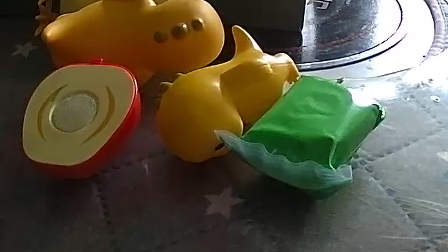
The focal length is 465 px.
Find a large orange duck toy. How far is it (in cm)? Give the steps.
Pixel: (132, 32)
Edge pixels: (48, 24), (223, 47)
Size in pixels = √((223 - 48)² + (47 - 24)²) = 177 px
Real size ≈ 9.3 cm
Depth = focal length · real size / size in pixels = 465 · 9.3 / 177 = 24.4 cm
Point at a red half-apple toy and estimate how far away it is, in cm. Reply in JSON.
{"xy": [82, 125], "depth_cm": 19.3}
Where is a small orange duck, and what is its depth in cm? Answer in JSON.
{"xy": [213, 113], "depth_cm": 19.1}
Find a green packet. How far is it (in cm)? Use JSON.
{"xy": [306, 138], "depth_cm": 17.7}
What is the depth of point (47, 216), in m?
0.190
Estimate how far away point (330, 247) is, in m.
0.173
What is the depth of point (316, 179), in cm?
17.2
